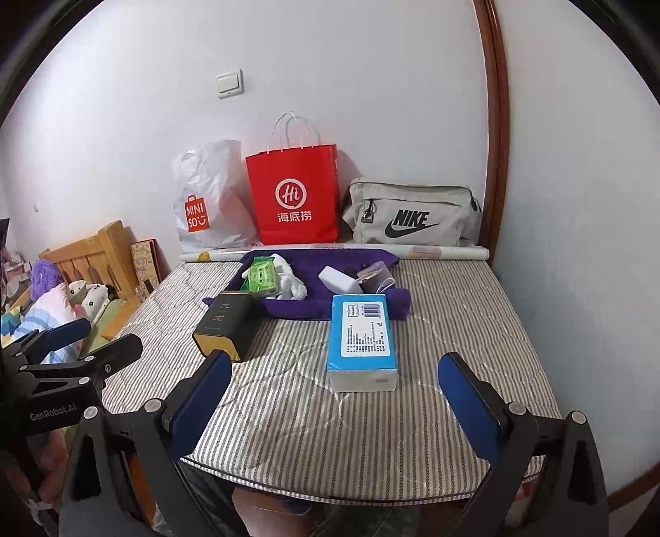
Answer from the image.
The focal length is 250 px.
A string stretched from the point at 525,192 to the point at 266,435 would measure seven hundred ninety-five millimetres.
The distance from the camera to the point at 525,192 is five hundred twenty-three millimetres.
The range from the camera to the point at 266,435 is two hundred eighty-three millimetres.
From where the picture was taken, the point at 476,195 is about seven hundred seven millimetres away.
